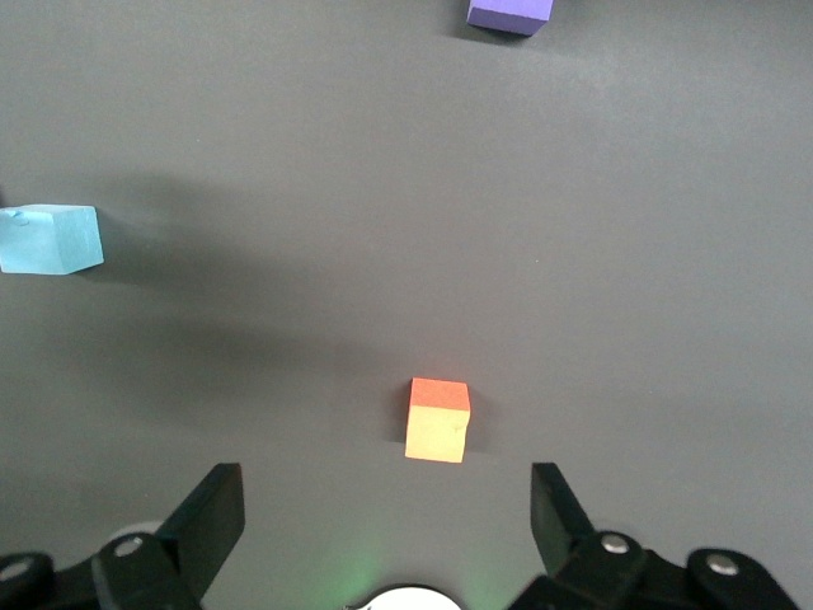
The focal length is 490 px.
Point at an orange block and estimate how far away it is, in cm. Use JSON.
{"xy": [438, 421], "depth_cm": 49.6}
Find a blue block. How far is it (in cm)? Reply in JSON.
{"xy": [51, 238], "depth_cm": 45.2}
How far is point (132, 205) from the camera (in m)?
0.498
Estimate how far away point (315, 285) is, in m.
0.518
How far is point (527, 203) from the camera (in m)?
0.485
